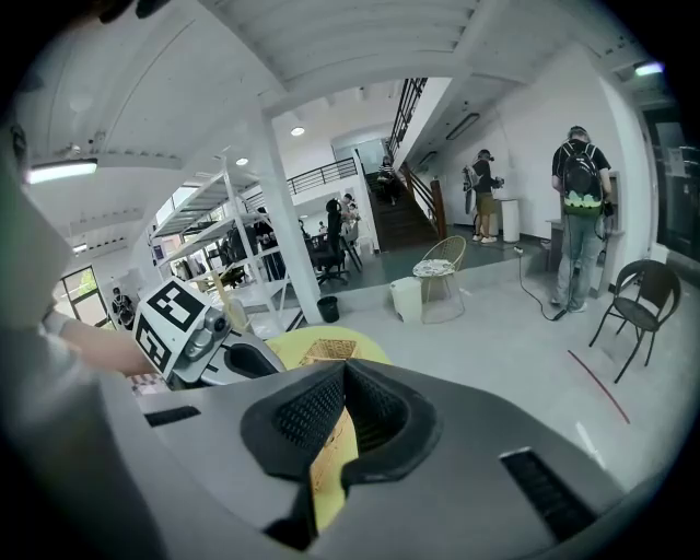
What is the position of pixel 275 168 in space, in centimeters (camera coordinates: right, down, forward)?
(-79.8, -116.5, 151.1)

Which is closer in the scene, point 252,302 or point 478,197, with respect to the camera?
point 252,302

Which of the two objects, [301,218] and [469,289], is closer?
[469,289]

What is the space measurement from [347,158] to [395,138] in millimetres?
2473

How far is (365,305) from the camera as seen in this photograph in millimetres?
2082

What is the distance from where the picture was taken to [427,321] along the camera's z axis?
157.4 centimetres

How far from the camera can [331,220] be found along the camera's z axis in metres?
2.055

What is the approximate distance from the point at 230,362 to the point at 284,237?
1765 mm

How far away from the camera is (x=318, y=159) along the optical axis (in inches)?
243.31

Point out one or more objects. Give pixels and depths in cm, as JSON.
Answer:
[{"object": "box", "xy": [326, 351], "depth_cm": 42.7}]

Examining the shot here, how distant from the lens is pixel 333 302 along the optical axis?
2.007m

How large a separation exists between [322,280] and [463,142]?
4.426 metres

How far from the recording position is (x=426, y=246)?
3057 mm

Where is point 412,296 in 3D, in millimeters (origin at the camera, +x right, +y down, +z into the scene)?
(624, 196, 1555)

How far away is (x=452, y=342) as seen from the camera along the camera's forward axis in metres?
1.218

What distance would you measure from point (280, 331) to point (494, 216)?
401.8 cm

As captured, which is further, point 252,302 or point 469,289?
point 469,289

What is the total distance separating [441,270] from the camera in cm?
145.4
